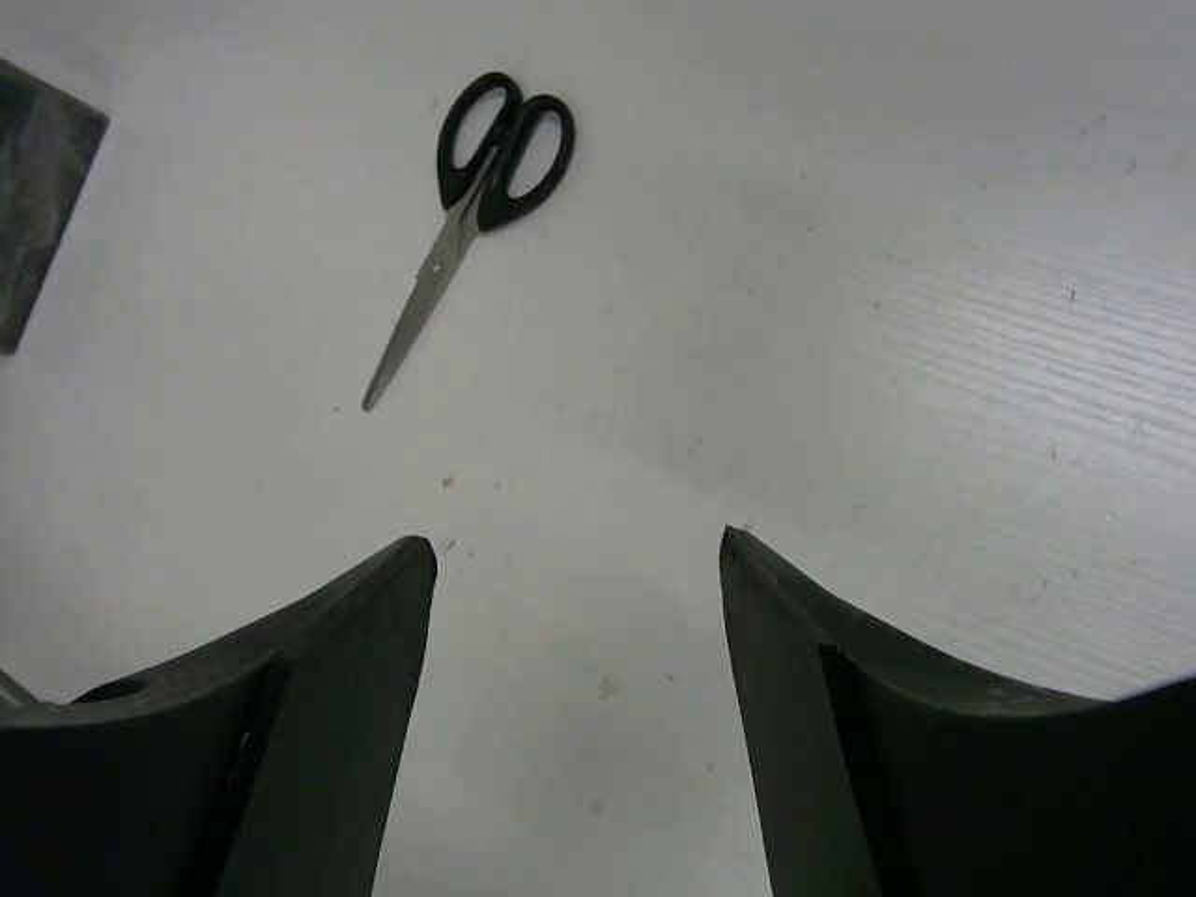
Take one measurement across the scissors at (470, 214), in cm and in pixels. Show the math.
True span ≈ 14.8 cm
Edges: (375, 406), (528, 99)
Span in the image = sqrt((528 - 375)^2 + (406 - 99)^2) = 343 px
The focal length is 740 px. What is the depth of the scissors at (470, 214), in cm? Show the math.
Distance from the camera = focal length * true span / span in the image = 740 * 14.8 / 343 = 31.9 cm
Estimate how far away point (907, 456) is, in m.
0.25
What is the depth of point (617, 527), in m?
0.29
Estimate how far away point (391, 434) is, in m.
0.33
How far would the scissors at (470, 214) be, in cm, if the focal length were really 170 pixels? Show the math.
Distance from the camera = focal length * true span / span in the image = 170 * 14.8 / 343 = 7.3 cm
